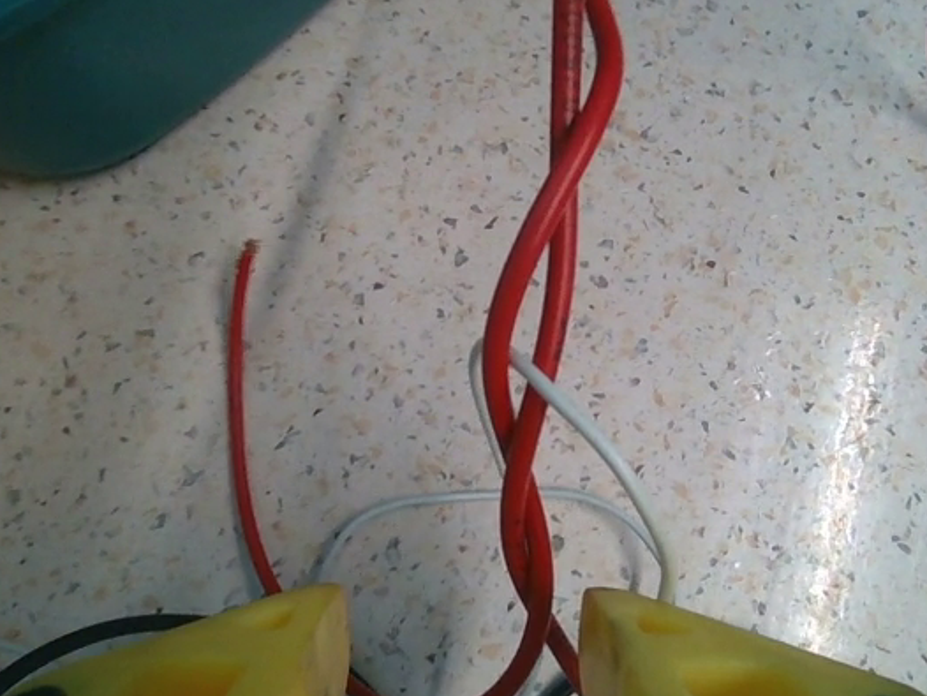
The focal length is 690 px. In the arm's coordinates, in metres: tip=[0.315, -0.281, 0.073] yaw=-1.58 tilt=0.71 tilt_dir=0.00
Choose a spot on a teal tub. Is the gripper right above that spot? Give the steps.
Teal tub: at (48, 64)
Going straight down, the gripper lands at: (465, 592)
Error right in the picture ~ -0.077 m
Error up in the picture ~ 0.095 m
Picture right, in the arm's axes = (cos(yaw), sin(yaw)) = (cos(-1.58), sin(-1.58)) = (-0.009, -1.000)
Picture up, in the arm's axes = (-sin(yaw), cos(yaw)) = (1.000, -0.009)
Move = error right * picture right + error up * picture up = -0.077 * (-0.009, -1.000) + 0.095 * (1.000, -0.009) = (0.096, 0.076) m
Target = tip + move = (0.315, -0.281) + (0.096, 0.076) = (0.411, -0.205) m
Length of the move = sqrt(0.096**2 + 0.076**2) = 0.122 m
Lined up (within 0.02 m)? 0.122 >= 0.02, so no
